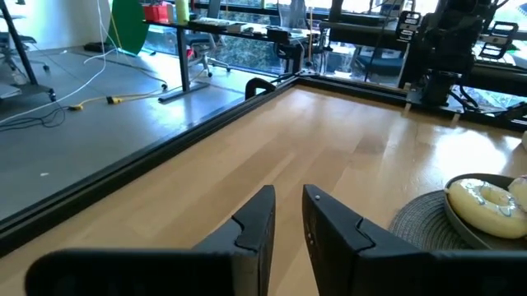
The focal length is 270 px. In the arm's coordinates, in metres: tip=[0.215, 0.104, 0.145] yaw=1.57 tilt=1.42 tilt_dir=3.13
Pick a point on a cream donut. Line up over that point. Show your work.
Cream donut: pixel (483, 204)
Going straight down, the gripper lands: below the picture
Gap right in the picture ≈ 0.246 m
Gap up in the picture ≈ 0.147 m
Picture right, in the arm's axes = (cos(yaw), sin(yaw)) = (cos(1.57), sin(1.57)) = (0.001, 1.000)
Picture up, in the arm's axes = (-sin(yaw), cos(yaw)) = (-1.000, 0.001)
Move = gap right · picture right + gap up · picture up = 0.246 · (0.001, 1.000) + 0.147 · (-1.000, 0.001) = (-0.147, 0.246) m
Target = tip + move = (0.215, 0.104) + (-0.147, 0.246) = (0.068, 0.350) m
Distance to move = √((-0.147)² + 0.246²) = 0.287 m
Lined up before the move (within 0.02 m)? 0.287 ≥ 0.02, so no
